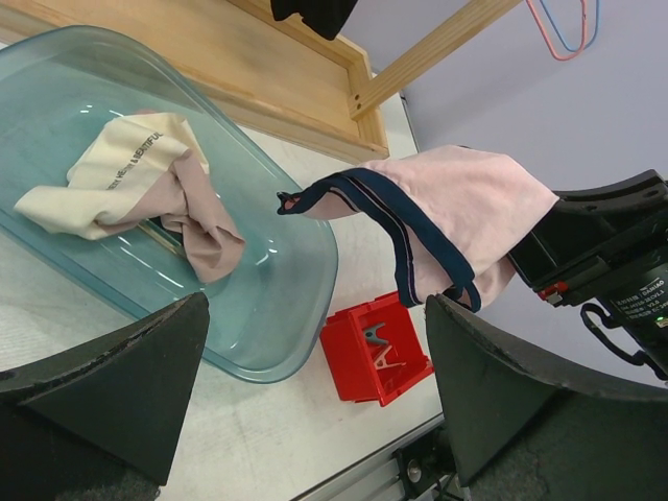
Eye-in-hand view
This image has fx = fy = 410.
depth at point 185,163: 0.430 m
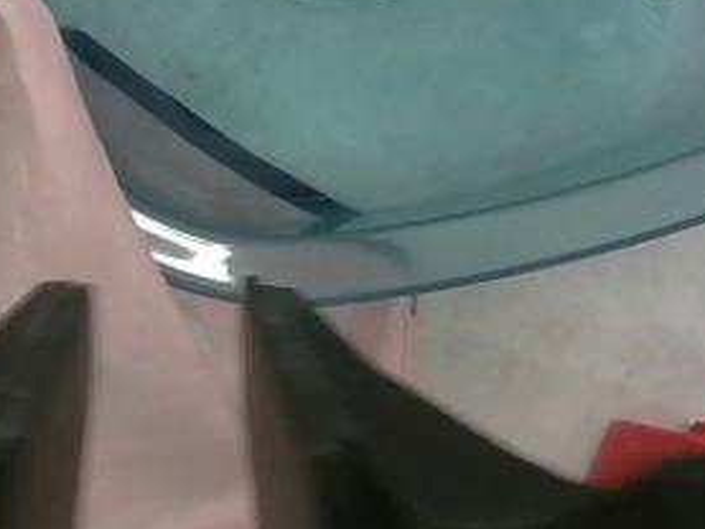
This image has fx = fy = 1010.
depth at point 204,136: 0.303 m
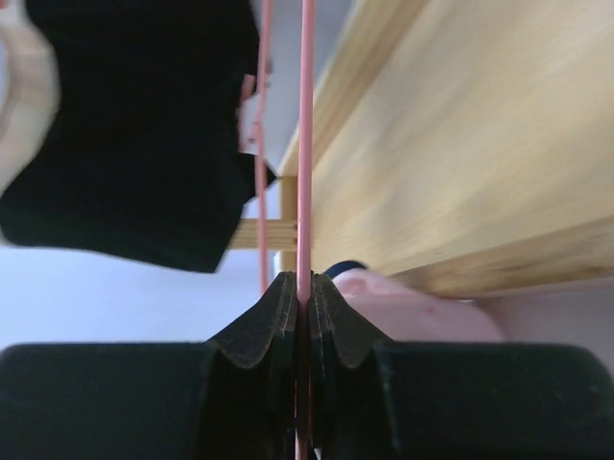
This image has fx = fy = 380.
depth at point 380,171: 0.360 m
